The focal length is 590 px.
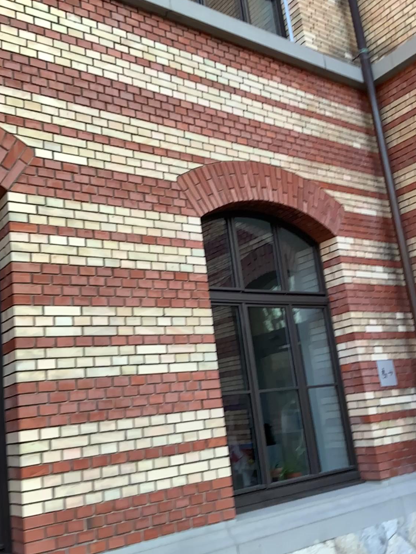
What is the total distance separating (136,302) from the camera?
425cm

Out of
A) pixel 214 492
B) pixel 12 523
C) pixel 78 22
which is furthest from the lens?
pixel 78 22

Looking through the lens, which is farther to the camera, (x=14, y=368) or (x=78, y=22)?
(x=78, y=22)

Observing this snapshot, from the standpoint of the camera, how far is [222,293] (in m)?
4.80

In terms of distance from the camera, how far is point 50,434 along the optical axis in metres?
3.67

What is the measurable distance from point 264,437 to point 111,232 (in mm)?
2129

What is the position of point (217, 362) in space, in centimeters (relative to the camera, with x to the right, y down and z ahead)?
(7, 67, 461)

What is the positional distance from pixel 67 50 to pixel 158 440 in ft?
9.71

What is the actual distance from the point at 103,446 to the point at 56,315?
90 centimetres

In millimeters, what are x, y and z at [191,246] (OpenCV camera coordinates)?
(-127, -242, 4684)

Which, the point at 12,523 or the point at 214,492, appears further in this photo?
the point at 214,492

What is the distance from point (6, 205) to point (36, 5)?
1.63 m

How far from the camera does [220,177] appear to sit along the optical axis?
4.98 metres

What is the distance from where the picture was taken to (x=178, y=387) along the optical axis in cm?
428

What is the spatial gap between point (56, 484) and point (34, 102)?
259 cm

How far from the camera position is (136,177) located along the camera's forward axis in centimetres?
454

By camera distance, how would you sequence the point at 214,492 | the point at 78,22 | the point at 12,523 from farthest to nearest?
the point at 78,22, the point at 214,492, the point at 12,523

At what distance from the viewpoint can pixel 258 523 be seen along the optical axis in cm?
429

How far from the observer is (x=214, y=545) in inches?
158

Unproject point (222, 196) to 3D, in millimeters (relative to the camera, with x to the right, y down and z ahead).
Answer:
(122, -674, 4941)

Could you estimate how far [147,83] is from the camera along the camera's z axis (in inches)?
191

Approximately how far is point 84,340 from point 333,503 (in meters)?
2.39
